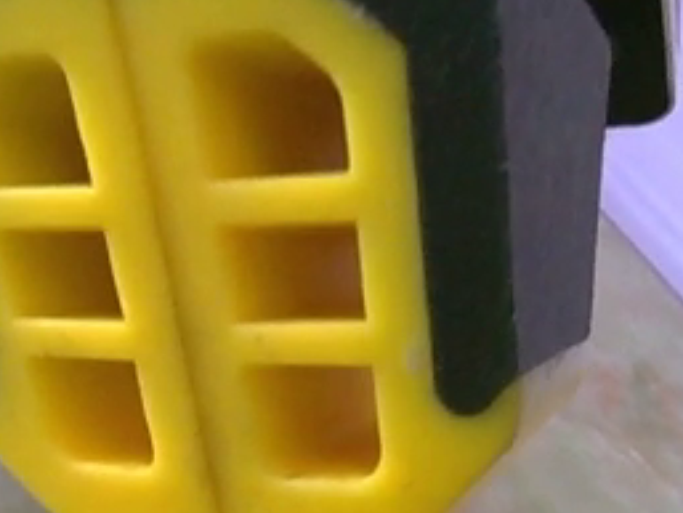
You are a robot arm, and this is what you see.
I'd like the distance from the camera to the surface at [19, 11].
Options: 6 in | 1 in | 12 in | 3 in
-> 3 in
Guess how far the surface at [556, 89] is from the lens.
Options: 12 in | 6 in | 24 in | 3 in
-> 3 in
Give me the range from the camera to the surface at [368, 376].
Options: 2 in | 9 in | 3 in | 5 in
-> 3 in
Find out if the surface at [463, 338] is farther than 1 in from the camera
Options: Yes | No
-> Yes
